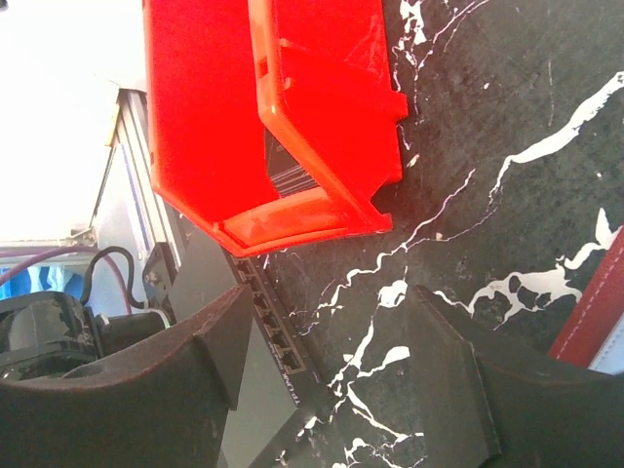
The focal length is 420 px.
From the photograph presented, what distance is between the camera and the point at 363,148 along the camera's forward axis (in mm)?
176

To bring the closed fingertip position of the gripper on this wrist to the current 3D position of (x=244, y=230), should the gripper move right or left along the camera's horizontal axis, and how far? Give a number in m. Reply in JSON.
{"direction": "left", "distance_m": 0.041}

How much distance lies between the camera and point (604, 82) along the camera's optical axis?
132mm

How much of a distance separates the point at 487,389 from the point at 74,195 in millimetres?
697

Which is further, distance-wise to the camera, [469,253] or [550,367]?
[469,253]

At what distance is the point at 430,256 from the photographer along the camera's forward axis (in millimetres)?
185

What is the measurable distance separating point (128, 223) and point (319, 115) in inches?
17.64

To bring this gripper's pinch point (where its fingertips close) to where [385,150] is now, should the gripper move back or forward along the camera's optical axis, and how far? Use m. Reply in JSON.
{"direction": "forward", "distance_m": 0.039}

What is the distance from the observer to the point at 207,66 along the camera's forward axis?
0.250 meters

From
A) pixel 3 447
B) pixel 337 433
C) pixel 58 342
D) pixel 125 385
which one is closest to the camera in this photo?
pixel 3 447

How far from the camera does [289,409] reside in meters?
0.228

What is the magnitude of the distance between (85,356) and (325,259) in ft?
0.670

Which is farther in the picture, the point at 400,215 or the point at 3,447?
the point at 400,215

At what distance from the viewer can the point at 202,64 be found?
0.248 meters

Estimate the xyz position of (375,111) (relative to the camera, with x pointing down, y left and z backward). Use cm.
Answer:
(-5.2, -2.7, -18.0)

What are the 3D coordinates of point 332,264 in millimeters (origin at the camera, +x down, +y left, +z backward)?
(17, -12, -237)

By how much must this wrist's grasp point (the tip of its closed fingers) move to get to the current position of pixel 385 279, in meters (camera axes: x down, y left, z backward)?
(0.002, -0.031, -0.058)

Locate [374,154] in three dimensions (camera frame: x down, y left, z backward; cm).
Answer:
(-3.4, -2.7, -18.1)

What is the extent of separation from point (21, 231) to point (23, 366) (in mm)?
448

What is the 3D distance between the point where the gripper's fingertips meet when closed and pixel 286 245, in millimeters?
68

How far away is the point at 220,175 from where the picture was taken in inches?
9.60

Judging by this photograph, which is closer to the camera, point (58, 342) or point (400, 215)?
point (400, 215)

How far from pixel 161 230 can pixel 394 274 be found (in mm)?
321

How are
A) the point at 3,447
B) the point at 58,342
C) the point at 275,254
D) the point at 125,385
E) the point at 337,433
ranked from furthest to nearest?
the point at 58,342, the point at 275,254, the point at 337,433, the point at 125,385, the point at 3,447

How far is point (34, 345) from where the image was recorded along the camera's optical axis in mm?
305

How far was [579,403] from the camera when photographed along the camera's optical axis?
0.146 feet

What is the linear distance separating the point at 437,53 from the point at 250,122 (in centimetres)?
12.2
